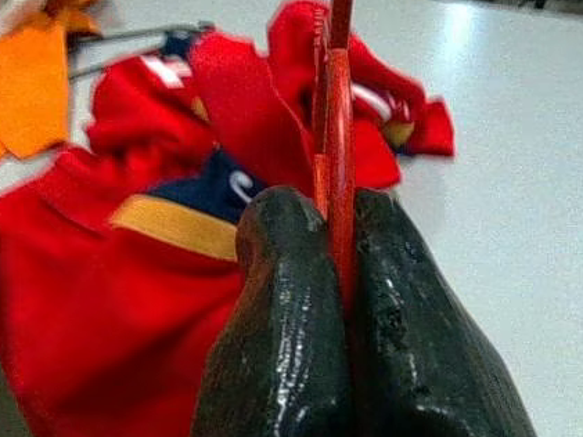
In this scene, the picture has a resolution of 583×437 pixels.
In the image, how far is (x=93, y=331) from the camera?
0.227 metres

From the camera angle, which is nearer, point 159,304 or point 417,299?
point 417,299

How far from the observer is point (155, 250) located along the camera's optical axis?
9.16 inches

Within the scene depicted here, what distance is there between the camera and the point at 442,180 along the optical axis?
0.331 metres

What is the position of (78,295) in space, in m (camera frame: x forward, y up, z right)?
(0.240, -0.033, -0.091)

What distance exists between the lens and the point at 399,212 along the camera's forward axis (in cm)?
8.4

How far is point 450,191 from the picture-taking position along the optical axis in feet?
1.056

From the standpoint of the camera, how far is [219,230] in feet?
0.781

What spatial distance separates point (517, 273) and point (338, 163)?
0.710 feet

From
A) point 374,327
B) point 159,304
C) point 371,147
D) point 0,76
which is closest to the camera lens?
point 374,327

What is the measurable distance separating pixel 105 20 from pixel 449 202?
0.473 metres

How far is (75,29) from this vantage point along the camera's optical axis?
1.807 feet

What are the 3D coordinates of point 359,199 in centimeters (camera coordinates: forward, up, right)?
(8.5, 0.3, 1.0)

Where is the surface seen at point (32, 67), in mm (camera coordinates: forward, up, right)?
(461, 129, -220)

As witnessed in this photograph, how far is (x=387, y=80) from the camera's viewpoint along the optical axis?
13.38 inches

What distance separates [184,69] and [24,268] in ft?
0.481

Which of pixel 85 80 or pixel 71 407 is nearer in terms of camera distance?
pixel 71 407

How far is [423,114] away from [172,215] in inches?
7.85

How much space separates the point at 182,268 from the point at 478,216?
16.6 cm

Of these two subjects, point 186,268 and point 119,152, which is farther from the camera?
point 119,152

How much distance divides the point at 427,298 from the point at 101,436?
0.737 ft

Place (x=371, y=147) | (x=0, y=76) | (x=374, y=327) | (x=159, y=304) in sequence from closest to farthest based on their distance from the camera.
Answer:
(x=374, y=327) → (x=159, y=304) → (x=371, y=147) → (x=0, y=76)

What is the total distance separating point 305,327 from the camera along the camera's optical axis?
6.2 centimetres
